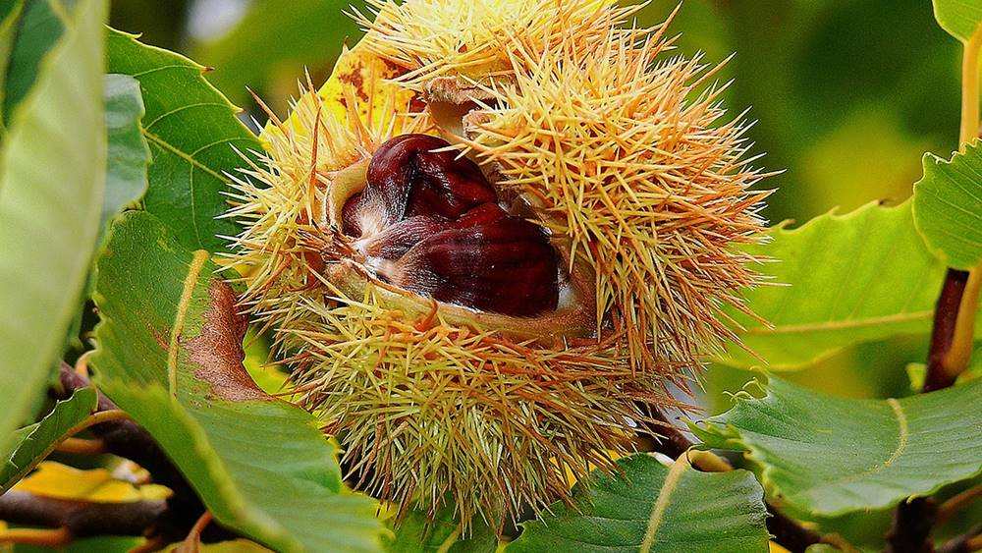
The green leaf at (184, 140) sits 218 millimeters from the camera.
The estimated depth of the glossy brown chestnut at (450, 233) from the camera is 191 millimeters.
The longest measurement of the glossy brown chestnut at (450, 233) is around 29 millimeters.
